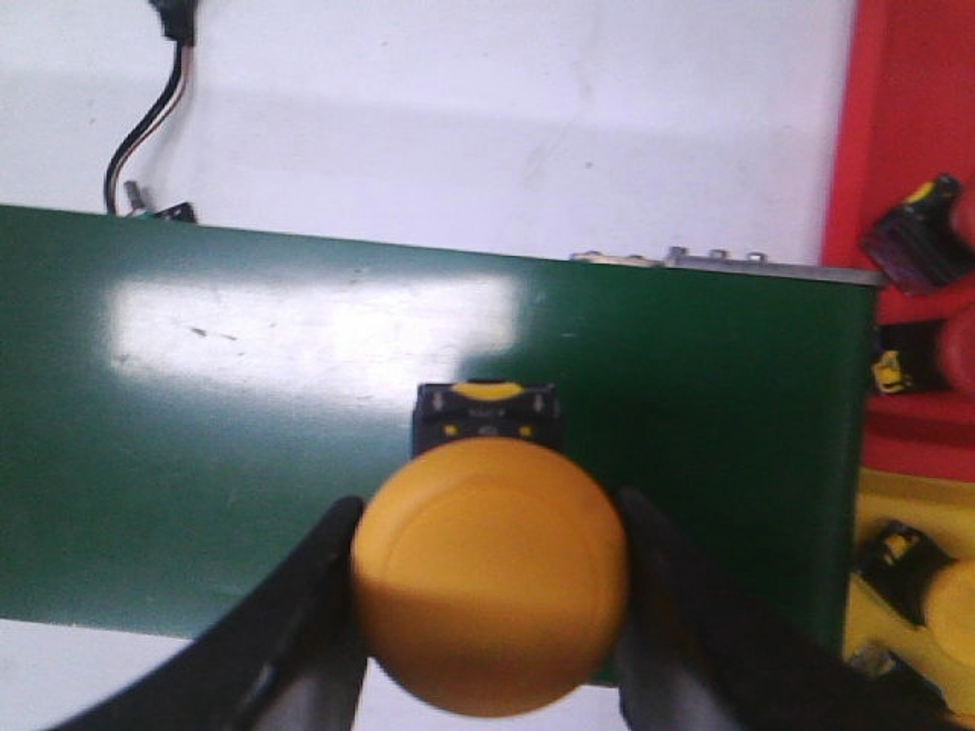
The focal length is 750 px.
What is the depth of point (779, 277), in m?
0.265
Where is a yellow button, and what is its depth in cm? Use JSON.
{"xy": [488, 580], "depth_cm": 9.5}
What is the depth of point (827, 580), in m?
0.262
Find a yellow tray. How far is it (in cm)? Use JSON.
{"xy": [923, 503], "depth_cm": 32.0}
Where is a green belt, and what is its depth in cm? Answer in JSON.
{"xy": [230, 457], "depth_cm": 27.0}
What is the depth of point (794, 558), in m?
0.262
